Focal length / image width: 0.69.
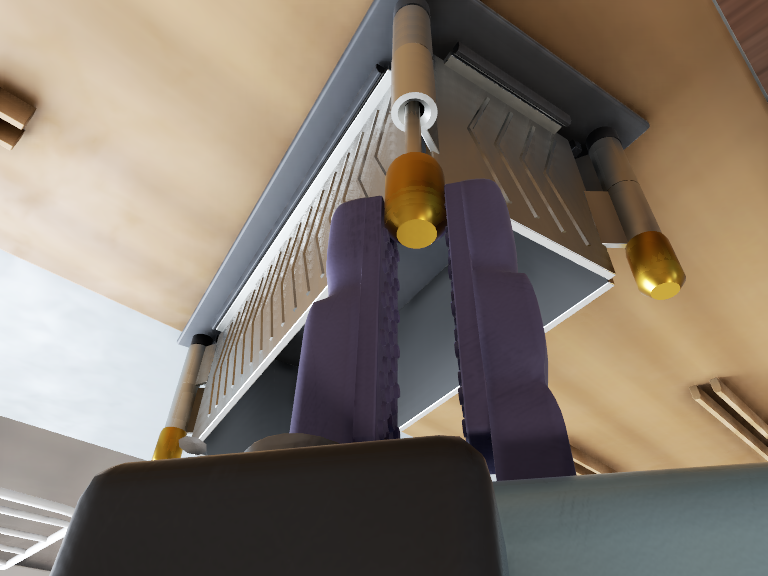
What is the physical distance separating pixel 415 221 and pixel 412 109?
0.140 ft

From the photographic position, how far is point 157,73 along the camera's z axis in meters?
0.194

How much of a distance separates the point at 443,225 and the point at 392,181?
14 millimetres

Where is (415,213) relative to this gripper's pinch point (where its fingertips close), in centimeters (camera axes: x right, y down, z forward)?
(0.4, 0.0, -1.4)

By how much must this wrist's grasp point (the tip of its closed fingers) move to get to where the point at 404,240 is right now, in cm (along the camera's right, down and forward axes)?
(0.2, 0.5, -1.0)

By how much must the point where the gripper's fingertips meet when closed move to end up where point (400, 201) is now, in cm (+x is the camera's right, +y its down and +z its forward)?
(0.1, -0.2, -1.3)

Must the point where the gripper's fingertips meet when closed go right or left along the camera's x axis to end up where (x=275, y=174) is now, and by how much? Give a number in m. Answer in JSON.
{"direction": "left", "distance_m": 0.047}

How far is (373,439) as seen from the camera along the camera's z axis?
0.253 feet

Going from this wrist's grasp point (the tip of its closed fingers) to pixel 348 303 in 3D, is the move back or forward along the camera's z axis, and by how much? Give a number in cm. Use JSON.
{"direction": "back", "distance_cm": 2.5}

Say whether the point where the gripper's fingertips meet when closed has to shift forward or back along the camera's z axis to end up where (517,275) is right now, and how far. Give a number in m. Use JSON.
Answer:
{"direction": "back", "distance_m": 0.028}

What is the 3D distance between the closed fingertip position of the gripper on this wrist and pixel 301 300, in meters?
0.078

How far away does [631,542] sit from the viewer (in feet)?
0.160

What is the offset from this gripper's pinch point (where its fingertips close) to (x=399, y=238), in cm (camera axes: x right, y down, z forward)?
(0.1, 0.5, -1.0)

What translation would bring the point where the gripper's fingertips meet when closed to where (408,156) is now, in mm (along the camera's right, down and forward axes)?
(3, -13, -5)

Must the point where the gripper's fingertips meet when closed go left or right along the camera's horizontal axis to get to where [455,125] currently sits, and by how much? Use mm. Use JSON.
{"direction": "right", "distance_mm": 19}

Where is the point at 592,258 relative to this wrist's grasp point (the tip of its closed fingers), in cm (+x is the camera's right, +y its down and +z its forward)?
(6.0, 0.6, 4.2)

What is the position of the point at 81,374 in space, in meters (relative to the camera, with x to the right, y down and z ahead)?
(-0.210, 0.060, 0.376)

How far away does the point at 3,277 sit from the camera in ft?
0.979

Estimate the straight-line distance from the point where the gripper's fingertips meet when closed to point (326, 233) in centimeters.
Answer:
7.6
